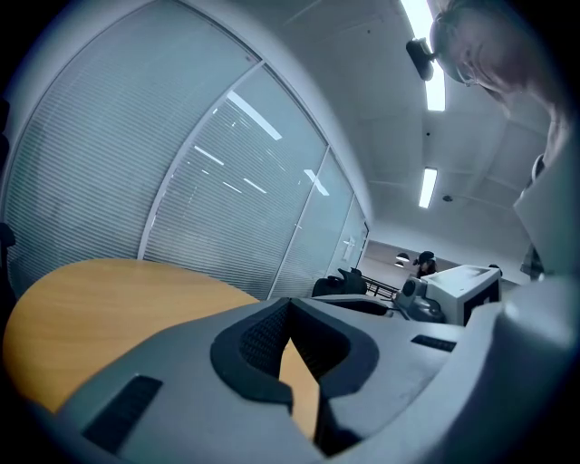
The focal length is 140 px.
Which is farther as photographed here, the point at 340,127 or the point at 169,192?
the point at 340,127

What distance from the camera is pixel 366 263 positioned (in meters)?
4.434

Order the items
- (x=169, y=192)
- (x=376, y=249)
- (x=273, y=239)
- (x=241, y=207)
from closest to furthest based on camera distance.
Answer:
(x=169, y=192) → (x=241, y=207) → (x=273, y=239) → (x=376, y=249)

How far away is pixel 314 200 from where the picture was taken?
144.5cm

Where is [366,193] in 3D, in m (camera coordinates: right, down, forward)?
(1.617, -0.831, 2.596)

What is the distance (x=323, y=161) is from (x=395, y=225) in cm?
313.3

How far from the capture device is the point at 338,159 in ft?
5.224

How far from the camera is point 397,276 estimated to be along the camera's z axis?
3823 millimetres

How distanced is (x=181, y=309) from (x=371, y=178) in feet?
11.430

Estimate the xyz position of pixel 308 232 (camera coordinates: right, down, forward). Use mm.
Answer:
(212, -6, 1506)

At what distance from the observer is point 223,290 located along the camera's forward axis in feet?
2.270

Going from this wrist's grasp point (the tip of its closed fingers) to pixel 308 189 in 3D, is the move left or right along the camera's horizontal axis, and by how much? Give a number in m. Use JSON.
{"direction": "right", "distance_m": 0.186}

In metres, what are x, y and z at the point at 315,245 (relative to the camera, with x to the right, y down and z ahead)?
(0.325, 0.150, 1.665)

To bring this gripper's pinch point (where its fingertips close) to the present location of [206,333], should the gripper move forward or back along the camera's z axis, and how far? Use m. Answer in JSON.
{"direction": "back", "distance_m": 0.055}

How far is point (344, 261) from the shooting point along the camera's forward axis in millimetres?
2585

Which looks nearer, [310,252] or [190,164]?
[190,164]

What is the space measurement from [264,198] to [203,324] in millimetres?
1021

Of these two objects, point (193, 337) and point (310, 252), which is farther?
point (310, 252)

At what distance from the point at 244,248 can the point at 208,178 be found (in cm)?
54.4

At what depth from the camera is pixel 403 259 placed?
366.2cm

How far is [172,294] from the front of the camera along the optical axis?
437 mm

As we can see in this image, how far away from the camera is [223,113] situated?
2.110 ft

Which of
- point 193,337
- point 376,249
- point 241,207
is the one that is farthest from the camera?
point 376,249

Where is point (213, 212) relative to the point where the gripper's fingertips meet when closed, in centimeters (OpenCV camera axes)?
(-48.3, -18.2, 67.8)

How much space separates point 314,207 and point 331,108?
130.1 centimetres

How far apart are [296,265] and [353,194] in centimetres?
161.1

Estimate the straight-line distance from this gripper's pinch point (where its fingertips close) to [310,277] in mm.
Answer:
1768
